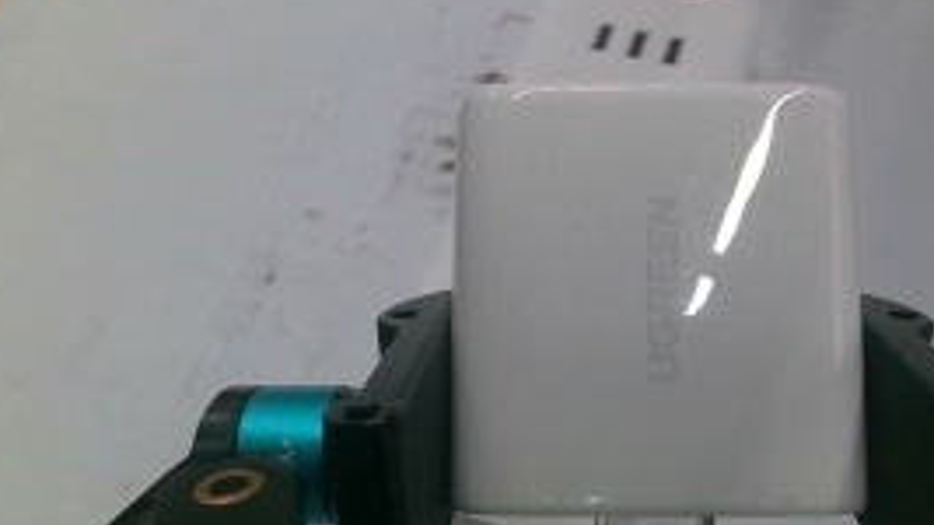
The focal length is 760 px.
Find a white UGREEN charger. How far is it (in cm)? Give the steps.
Location: (655, 295)
Opposite edges: (659, 85), (659, 512)
Apparent size = 512 − 85 = 427 px
Actual size ≈ 5.2 cm
Distance = focal length × actual size / apparent size = 760 × 5.2 / 427 = 9.3 cm
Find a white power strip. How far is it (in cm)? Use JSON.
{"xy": [620, 33], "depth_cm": 29.3}
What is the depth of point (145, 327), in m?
0.304
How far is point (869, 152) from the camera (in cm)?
29.7
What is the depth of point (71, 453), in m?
0.288
